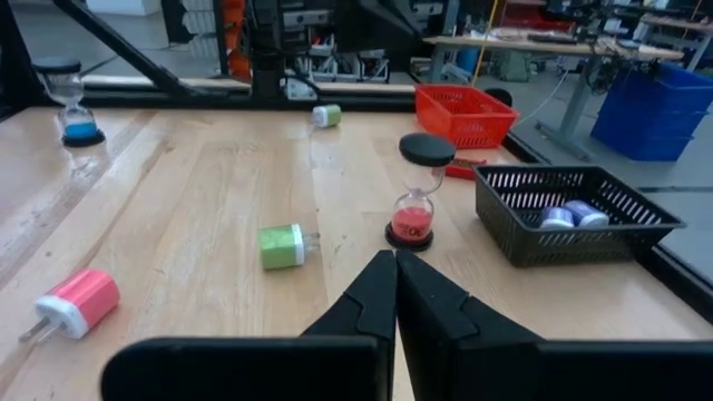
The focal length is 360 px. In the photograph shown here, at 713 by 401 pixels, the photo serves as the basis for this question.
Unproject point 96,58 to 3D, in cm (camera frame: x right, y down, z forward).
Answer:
(-209.8, -114.6, 285.7)

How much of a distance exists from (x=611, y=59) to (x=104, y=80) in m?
2.892

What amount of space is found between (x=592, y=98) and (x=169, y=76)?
3579mm

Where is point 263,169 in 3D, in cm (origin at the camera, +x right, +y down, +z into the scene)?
(-11.5, -3.8, 43.7)

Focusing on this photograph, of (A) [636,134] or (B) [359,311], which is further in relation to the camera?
(A) [636,134]

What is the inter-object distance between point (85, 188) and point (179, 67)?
2752mm

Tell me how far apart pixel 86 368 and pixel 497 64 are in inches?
154.33

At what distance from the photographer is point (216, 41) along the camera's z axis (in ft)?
7.266

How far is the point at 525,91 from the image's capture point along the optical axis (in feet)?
11.356

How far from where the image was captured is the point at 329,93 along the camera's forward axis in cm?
64.7

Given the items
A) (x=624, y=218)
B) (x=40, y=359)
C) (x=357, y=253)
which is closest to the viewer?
(x=40, y=359)

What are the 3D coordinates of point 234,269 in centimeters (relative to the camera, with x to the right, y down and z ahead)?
(-10.2, 5.5, 29.6)

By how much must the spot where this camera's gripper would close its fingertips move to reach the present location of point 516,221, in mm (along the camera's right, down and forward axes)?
(120, -2, 187)

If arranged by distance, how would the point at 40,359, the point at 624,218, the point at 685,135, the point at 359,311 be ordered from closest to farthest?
the point at 359,311
the point at 40,359
the point at 624,218
the point at 685,135

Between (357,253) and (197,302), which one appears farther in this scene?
(357,253)

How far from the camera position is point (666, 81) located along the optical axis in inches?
90.17

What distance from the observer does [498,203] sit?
1.055ft

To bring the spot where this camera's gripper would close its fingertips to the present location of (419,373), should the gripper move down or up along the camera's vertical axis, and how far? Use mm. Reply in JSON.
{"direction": "down", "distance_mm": 19}

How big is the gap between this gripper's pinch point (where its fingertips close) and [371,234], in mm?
239

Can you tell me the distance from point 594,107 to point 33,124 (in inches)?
144.31

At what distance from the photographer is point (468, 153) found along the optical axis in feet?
1.708

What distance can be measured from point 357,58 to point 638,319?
1.987 meters

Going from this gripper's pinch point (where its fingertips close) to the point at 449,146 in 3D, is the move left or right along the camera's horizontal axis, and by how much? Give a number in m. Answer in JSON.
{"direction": "right", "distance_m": 0.064}

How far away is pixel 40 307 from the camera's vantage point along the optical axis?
222mm

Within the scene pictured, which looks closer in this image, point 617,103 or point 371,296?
point 371,296

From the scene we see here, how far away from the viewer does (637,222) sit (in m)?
0.338

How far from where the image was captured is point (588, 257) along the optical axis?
0.326 m
